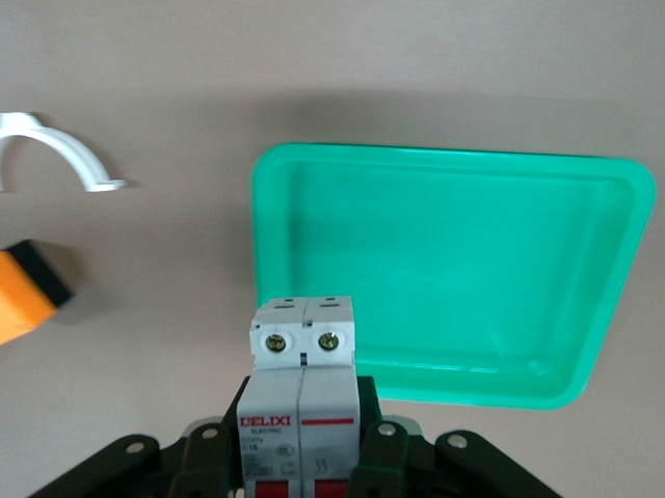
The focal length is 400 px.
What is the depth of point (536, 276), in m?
0.38
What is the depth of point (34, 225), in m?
0.41
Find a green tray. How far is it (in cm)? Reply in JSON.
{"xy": [481, 264], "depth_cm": 38.2}
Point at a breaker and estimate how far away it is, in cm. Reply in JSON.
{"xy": [298, 405], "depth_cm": 12.2}
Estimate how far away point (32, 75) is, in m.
0.34
